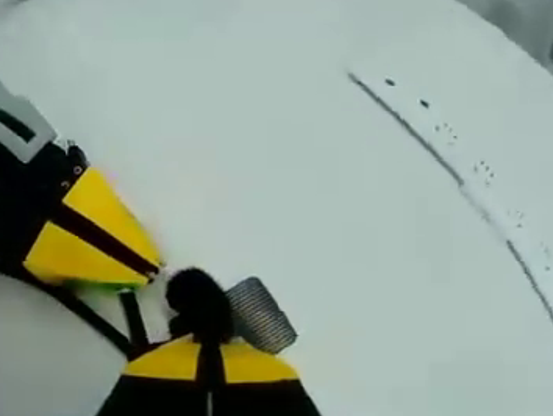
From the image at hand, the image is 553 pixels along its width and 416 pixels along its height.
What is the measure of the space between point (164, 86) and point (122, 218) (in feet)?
0.41

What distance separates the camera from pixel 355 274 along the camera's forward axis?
16.1 centimetres

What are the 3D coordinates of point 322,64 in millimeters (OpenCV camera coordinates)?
(44, -120, 263)

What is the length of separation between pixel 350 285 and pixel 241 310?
0.06 metres

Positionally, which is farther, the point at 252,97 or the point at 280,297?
the point at 252,97

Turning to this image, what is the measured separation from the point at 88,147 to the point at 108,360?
12.2cm

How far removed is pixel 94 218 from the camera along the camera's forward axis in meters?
0.11

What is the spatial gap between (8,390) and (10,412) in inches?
0.41

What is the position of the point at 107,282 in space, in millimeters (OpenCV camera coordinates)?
(-63, 29, 111)

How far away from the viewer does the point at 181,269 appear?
0.14m

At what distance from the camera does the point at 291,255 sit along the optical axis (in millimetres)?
160

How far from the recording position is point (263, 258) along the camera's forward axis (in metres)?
0.15

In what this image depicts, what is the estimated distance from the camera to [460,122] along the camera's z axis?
26.2 cm

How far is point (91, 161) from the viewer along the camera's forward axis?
0.16 metres

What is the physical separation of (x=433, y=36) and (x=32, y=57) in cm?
48.1

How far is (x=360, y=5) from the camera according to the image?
381 mm

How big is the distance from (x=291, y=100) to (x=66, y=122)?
0.15 m

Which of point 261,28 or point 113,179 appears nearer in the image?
point 113,179

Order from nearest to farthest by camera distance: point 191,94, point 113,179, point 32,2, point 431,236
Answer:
point 113,179, point 431,236, point 191,94, point 32,2

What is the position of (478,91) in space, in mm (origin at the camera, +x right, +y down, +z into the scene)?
(243, -125, 315)

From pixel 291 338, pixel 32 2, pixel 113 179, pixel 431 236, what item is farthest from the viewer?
pixel 32 2

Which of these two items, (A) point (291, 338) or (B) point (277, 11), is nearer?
(A) point (291, 338)

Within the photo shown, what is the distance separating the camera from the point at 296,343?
0.449ft
